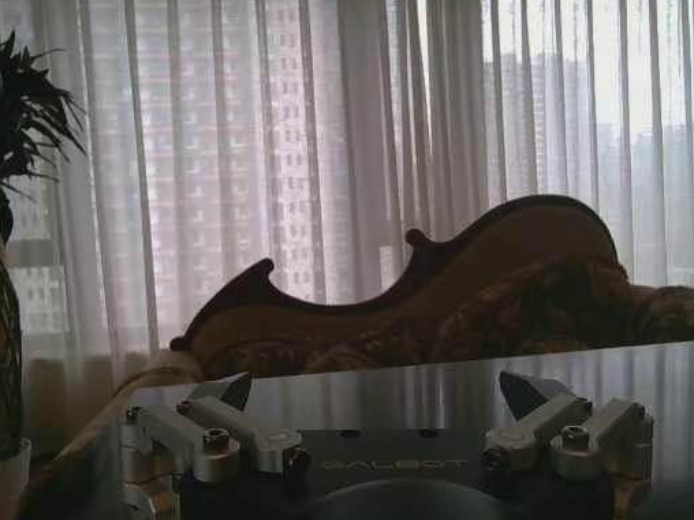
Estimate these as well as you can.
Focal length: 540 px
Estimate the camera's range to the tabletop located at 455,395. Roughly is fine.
0.6 metres
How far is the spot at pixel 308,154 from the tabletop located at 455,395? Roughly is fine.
2.0 metres
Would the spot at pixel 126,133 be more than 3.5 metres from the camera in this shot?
No
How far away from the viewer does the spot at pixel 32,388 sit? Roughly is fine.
2.4 metres
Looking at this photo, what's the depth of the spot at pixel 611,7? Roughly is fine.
2.7 metres
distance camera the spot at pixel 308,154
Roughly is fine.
2.5 metres
